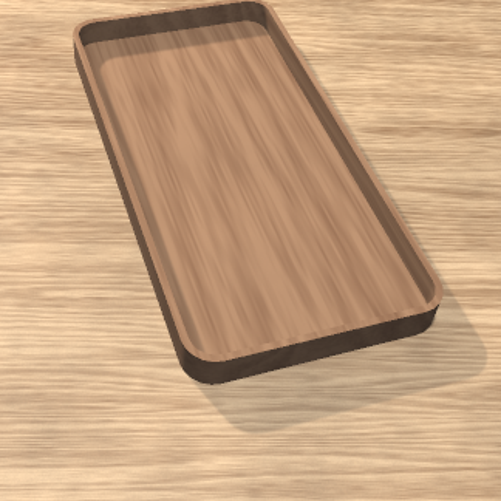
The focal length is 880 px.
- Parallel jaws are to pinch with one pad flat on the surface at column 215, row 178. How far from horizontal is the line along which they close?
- 90 degrees
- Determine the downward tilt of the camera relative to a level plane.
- 50 degrees
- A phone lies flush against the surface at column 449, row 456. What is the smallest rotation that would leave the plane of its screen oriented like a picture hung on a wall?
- 90 degrees
